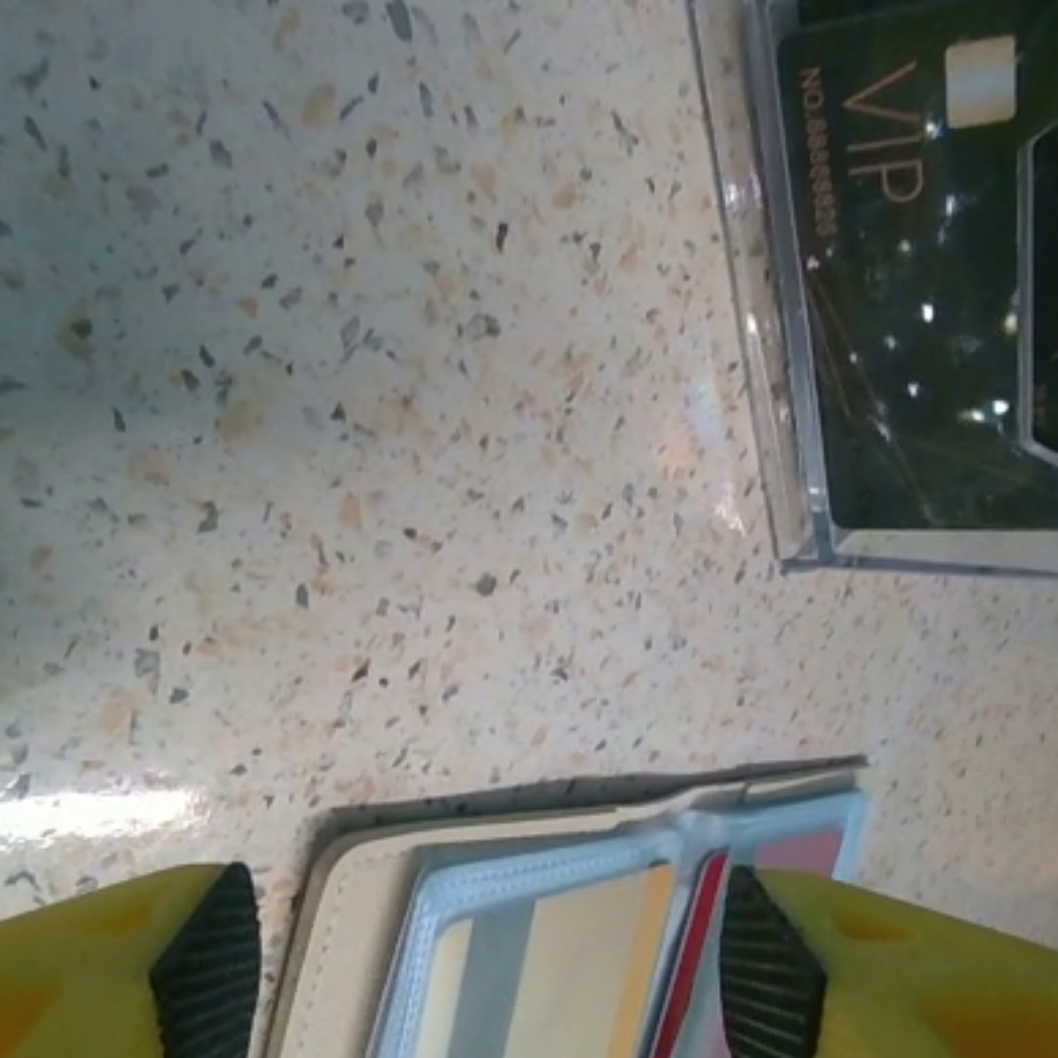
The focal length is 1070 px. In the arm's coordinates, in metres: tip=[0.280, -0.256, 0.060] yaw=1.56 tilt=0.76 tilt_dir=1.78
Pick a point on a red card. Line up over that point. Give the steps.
Red card: pixel (688, 966)
Where the gripper would land: (212, 719)
Gap right in the image ≈ 0.087 m
Gap up in the image ≈ -0.080 m
Image right, in the arm's axes = (cos(yaw), sin(yaw)) = (cos(1.56), sin(1.56)) = (0.011, 1.000)
Image up, in the arm's axes = (-sin(yaw), cos(yaw)) = (-1.000, 0.011)
Move = gap right × image right + gap up × image up = 0.087 × (0.011, 1.000) + (-0.080) × (-1.000, 0.011) = (0.081, 0.086) m
Goal = tip + move = (0.280, -0.256) + (0.081, 0.086) = (0.361, -0.170) m
Length of the move = √(0.081² + 0.086²) = 0.118 m
Already lined up (within 0.02 m)? 0.118 ≥ 0.02, so no
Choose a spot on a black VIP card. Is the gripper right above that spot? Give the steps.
Black VIP card: pixel (939, 181)
Where the gripper would land: (212, 719)
Gap right in the image ≈ 0.104 m
Gap up in the image ≈ 0.061 m
Image right, in the arm's axes = (cos(yaw), sin(yaw)) = (cos(1.56), sin(1.56)) = (0.011, 1.000)
Image up, in the arm's axes = (-sin(yaw), cos(yaw)) = (-1.000, 0.011)
Move = gap right × image right + gap up × image up = 0.104 × (0.011, 1.000) + 0.061 × (-1.000, 0.011) = (-0.060, 0.105) m
Goal = tip + move = (0.280, -0.256) + (-0.060, 0.105) = (0.220, -0.151) m
Length of the move = √((-0.060)² + 0.105²) = 0.121 m
Lined up (within 0.02 m)? 0.121 ≥ 0.02, so no
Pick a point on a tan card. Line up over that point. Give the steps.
Tan card: pixel (571, 1026)
Where the gripper would land: (212, 719)
Gap right in the image ≈ 0.055 m
Gap up in the image ≈ -0.074 m
Image right, in the arm's axes = (cos(yaw), sin(yaw)) = (cos(1.56), sin(1.56)) = (0.011, 1.000)
Image up, in the arm's axes = (-sin(yaw), cos(yaw)) = (-1.000, 0.011)
Move = gap right × image right + gap up × image up = 0.055 × (0.011, 1.000) + (-0.074) × (-1.000, 0.011) = (0.075, 0.054) m
Goal = tip + move = (0.280, -0.256) + (0.075, 0.054) = (0.355, -0.202) m
Length of the move = √(0.075² + 0.054²) = 0.092 m
Already lined up (within 0.02 m)? 0.092 ≥ 0.02, so no
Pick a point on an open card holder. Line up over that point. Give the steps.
Open card holder: pixel (424, 1053)
Where the gripper would land: (212, 719)
Gap right in the image ≈ 0.024 m
Gap up in the image ≈ -0.061 m
Image right, in the arm's axes = (cos(yaw), sin(yaw)) = (cos(1.56), sin(1.56)) = (0.011, 1.000)
Image up, in the arm's axes = (-sin(yaw), cos(yaw)) = (-1.000, 0.011)
Move = gap right × image right + gap up × image up = 0.024 × (0.011, 1.000) + (-0.061) × (-1.000, 0.011) = (0.061, 0.023) m
Goal = tip + move = (0.280, -0.256) + (0.061, 0.023) = (0.341, -0.233) m
Length of the move = √(0.061² + 0.023²) = 0.065 m
Already lined up (within 0.02 m)? 0.065 ≥ 0.02, so no
